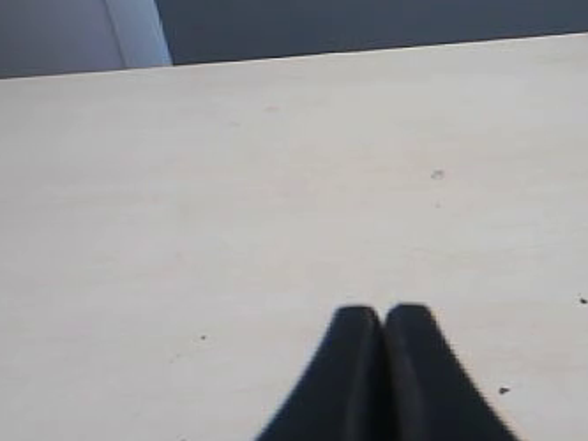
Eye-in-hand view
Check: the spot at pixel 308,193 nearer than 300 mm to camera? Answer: no
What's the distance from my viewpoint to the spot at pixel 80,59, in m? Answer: Close to 1.084 m.
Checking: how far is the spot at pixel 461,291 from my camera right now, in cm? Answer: Estimated at 43.0 cm.
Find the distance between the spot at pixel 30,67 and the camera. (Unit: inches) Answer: It's roughly 43.2 in from the lens.
